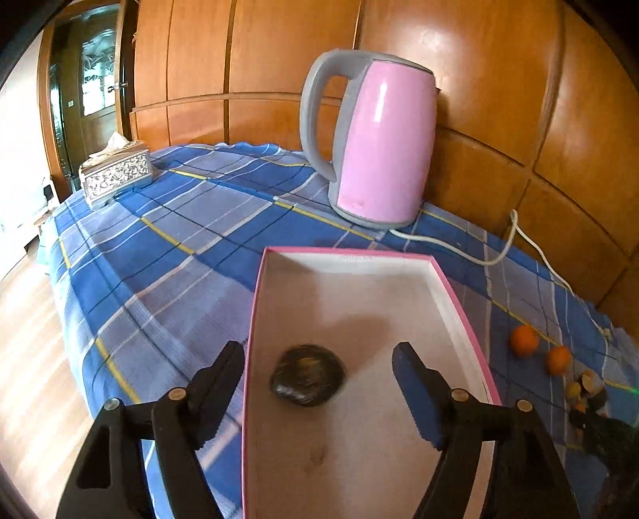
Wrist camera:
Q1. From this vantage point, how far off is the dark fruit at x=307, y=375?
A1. I'd estimate 15.1 centimetres.

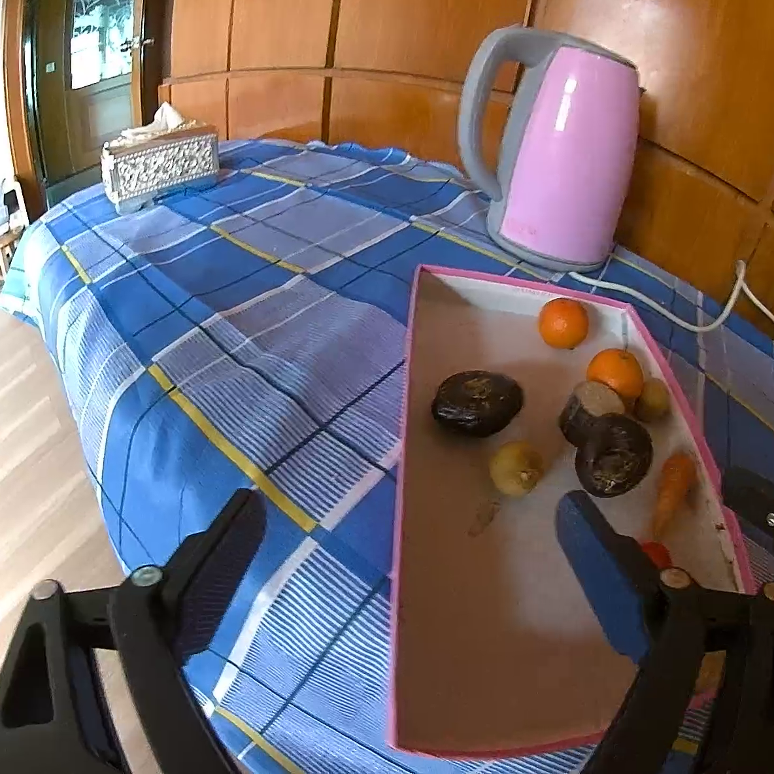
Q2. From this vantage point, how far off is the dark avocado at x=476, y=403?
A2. I'd estimate 20.3 centimetres.

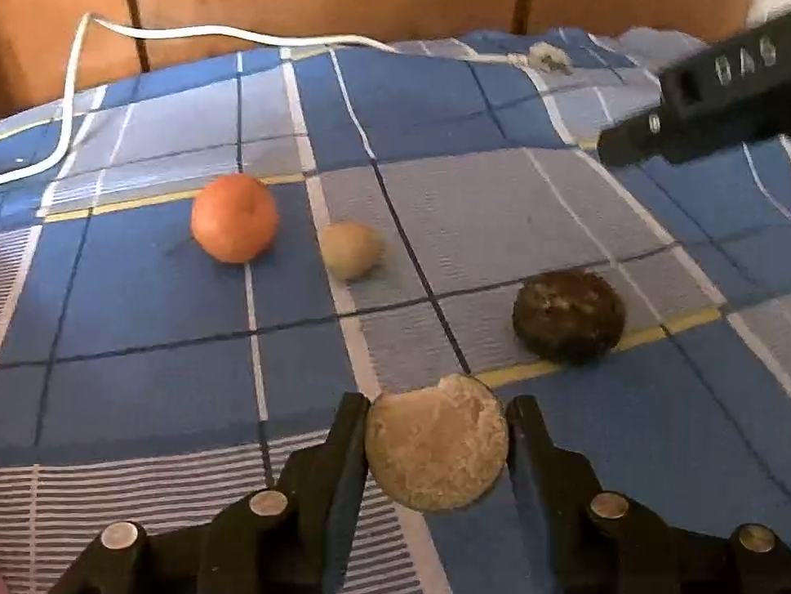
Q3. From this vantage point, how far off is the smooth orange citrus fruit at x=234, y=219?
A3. I'd estimate 20.3 centimetres.

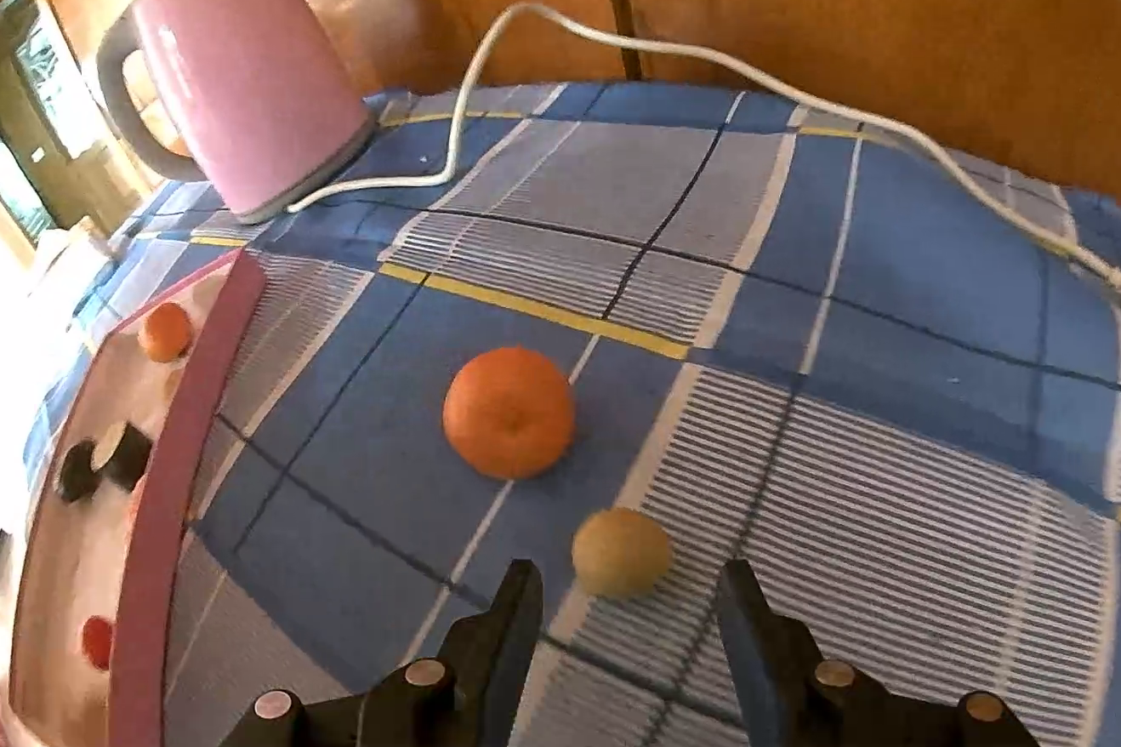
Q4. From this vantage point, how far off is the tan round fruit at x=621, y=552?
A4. I'd estimate 13.5 centimetres.

